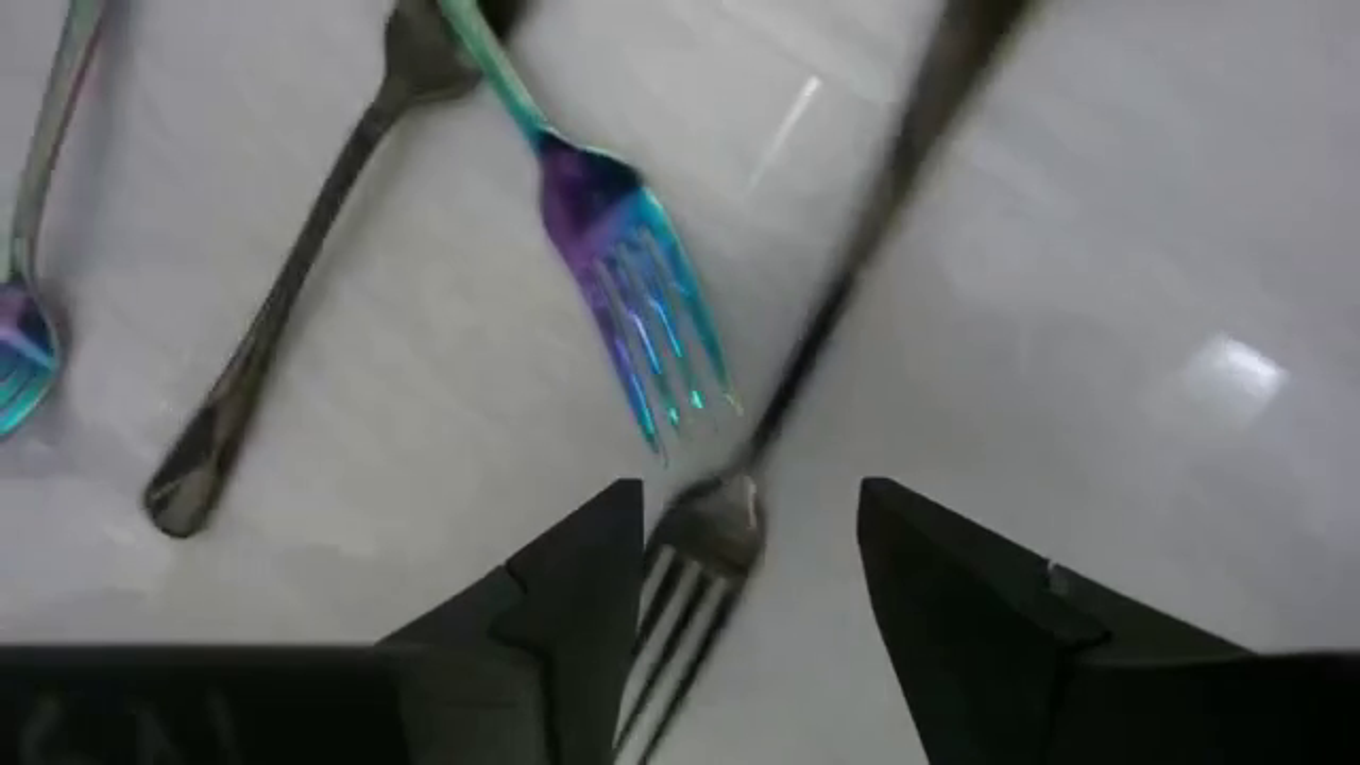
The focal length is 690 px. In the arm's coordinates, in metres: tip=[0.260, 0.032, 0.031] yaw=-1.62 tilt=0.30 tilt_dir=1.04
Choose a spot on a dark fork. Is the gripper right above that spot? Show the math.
Dark fork: at (851, 279)
Where the gripper would land: (781, 433)
Error right in the picture ≈ 0.012 m
Error up in the picture ≈ 0.033 m
Picture right, in the arm's axes = (cos(yaw), sin(yaw)) = (cos(-1.62), sin(-1.62)) = (-0.049, -0.999)
Picture up, in the arm's axes = (-sin(yaw), cos(yaw)) = (0.999, -0.049)
Move = error right * picture right + error up * picture up = 0.012 * (-0.049, -0.999) + 0.033 * (0.999, -0.049) = (0.032, -0.014) m
Goal = tip + move = (0.260, 0.032) + (0.032, -0.014) = (0.292, 0.018) m
Distance to move = sqrt(0.032^2 + (-0.014)^2) = 0.035 m
Lined up (within 0.02 m)? 0.035 >= 0.02, so no
